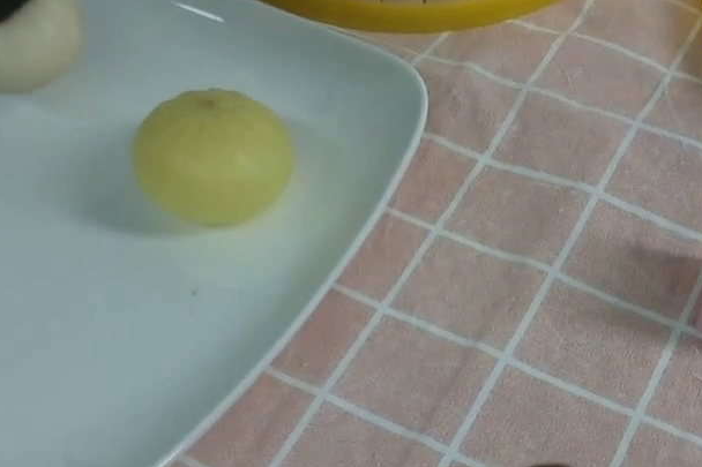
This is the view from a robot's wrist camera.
Let's figure out how wide the yellow bun at <215, 149> is.
Options: 36 centimetres | 10 centimetres | 5 centimetres | 19 centimetres
5 centimetres
